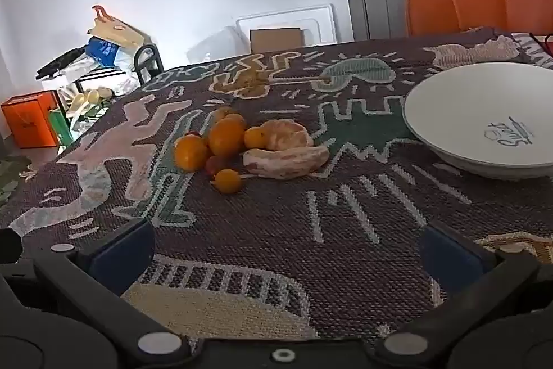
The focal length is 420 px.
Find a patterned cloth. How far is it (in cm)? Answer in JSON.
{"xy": [317, 255], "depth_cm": 30.4}
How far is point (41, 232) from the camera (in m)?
0.386
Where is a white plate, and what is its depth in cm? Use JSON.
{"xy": [495, 120], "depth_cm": 40.7}
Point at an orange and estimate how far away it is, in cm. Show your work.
Pixel: (189, 150)
Endpoints: (191, 134), (191, 171)
Size in pixels = 171 - 134 = 37 px
True size: about 4.0 cm
Depth = focal length * true size / size in pixels = 420 * 4.0 / 37 = 45.4 cm
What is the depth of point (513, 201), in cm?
29.9
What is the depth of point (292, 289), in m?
0.278
